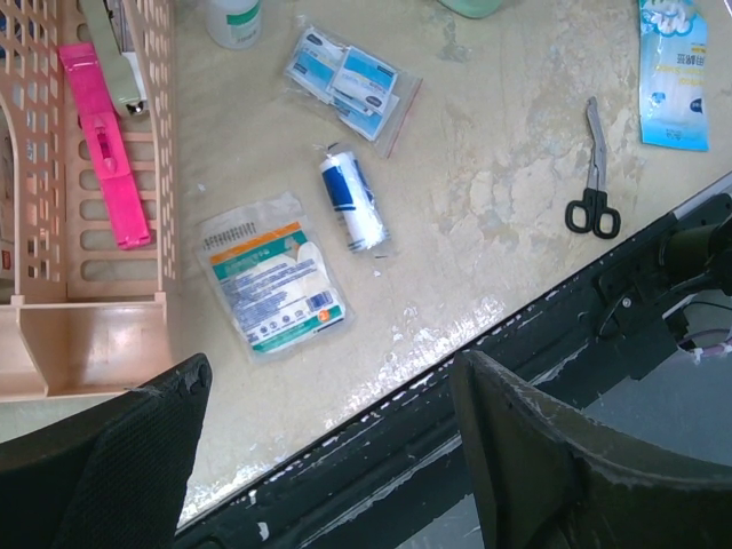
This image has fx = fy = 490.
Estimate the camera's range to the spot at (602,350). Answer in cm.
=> about 47.9 centimetres
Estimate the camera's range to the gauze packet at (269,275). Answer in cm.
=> about 40.5 centimetres
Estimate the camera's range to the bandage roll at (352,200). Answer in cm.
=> about 40.6 centimetres
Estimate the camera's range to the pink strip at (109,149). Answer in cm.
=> about 37.1 centimetres
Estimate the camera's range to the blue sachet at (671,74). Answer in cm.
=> about 52.5 centimetres
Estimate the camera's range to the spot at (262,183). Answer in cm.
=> about 41.7 centimetres
